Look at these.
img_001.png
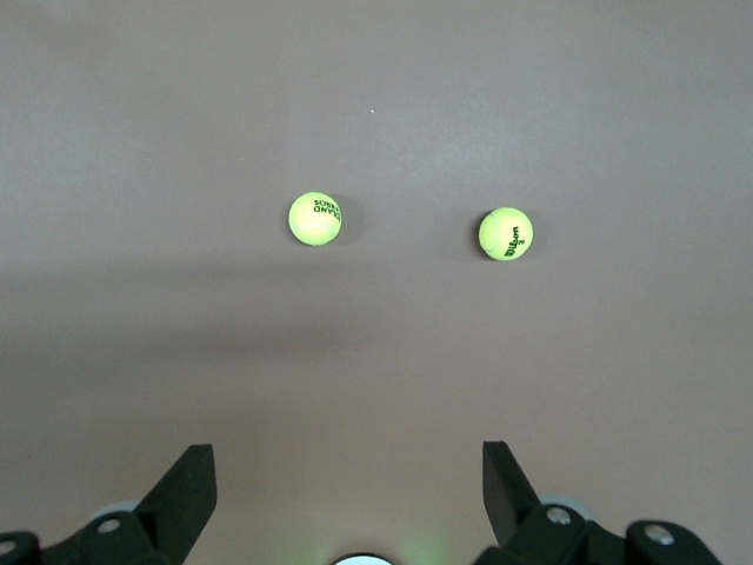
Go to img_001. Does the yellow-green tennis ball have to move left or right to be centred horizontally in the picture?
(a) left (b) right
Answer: a
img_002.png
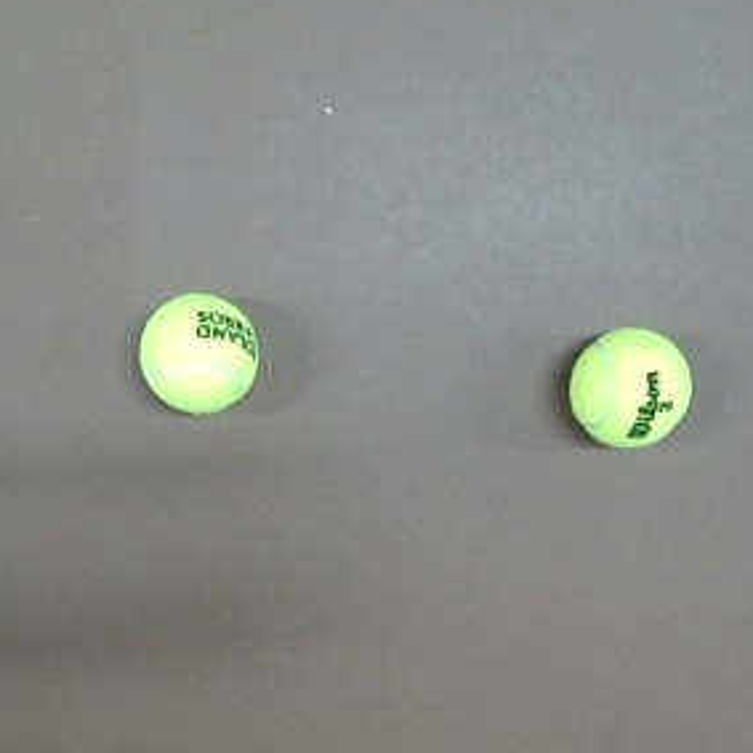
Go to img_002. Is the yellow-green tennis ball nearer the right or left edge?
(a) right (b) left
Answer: a
